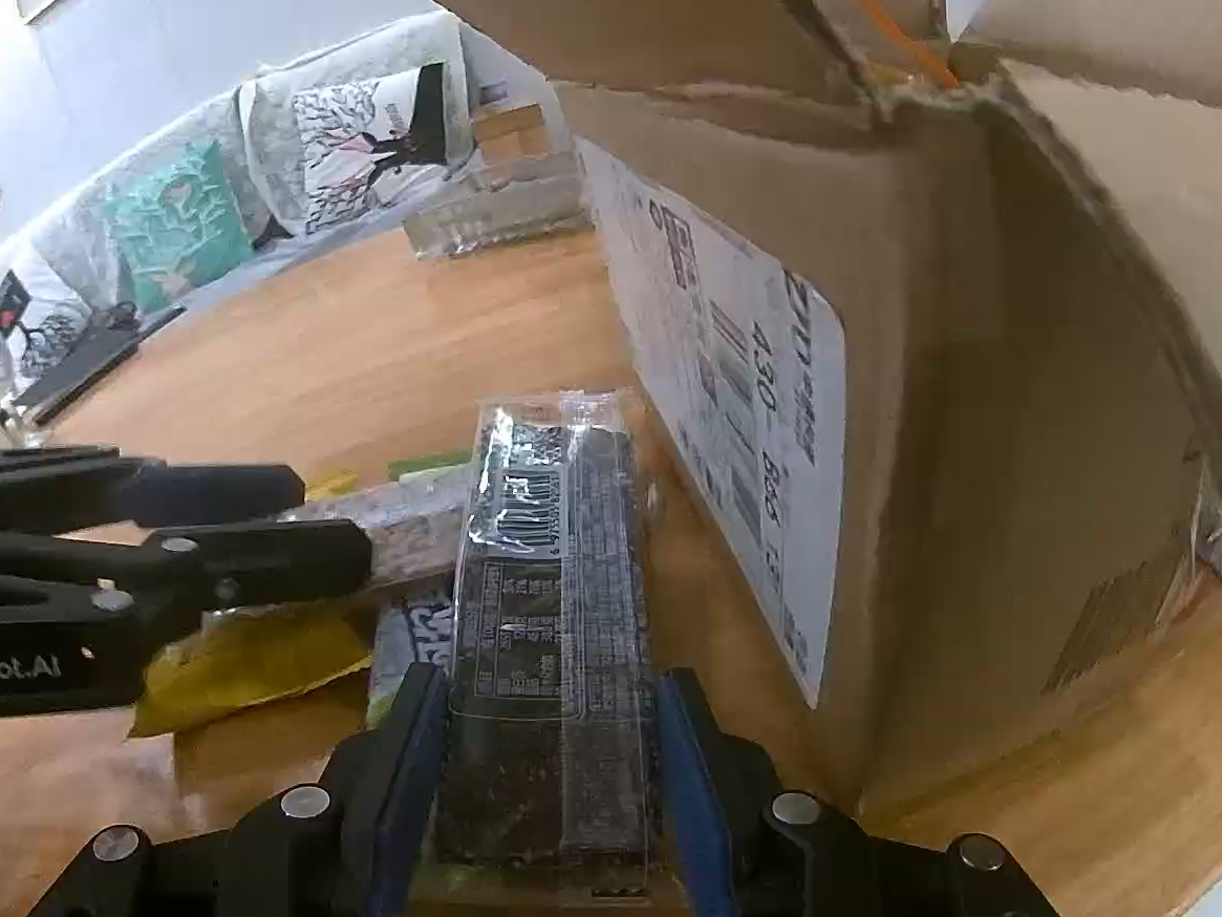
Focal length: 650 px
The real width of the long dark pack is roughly 41 millimeters.
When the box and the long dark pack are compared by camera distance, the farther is the long dark pack.
